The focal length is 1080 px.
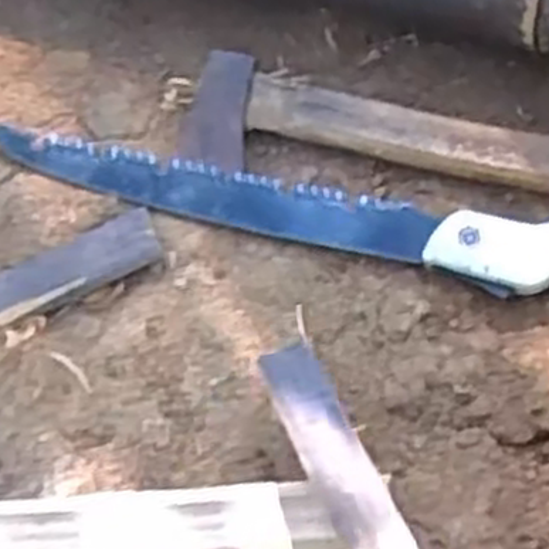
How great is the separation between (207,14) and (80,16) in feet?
0.280

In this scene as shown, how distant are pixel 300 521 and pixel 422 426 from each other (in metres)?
0.092

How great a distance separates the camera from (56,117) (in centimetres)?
71.5

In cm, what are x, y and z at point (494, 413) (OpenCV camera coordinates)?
(13.0, 8.2, 64.1)

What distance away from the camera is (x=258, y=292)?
26.41 inches

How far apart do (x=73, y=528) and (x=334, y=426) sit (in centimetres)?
15.4

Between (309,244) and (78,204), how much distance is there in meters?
0.146

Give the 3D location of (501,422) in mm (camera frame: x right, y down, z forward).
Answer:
(134, 87, 640)

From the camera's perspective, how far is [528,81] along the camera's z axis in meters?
0.698

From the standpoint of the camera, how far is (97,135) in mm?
700

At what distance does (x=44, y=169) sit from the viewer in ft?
2.302

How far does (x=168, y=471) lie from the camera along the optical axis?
64.3 centimetres

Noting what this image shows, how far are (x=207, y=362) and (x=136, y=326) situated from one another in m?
0.048

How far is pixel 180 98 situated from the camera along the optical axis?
685 mm

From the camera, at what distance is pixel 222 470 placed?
0.642 metres

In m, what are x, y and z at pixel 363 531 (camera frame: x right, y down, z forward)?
(0.043, 0.119, 0.523)

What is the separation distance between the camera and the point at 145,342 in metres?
0.666
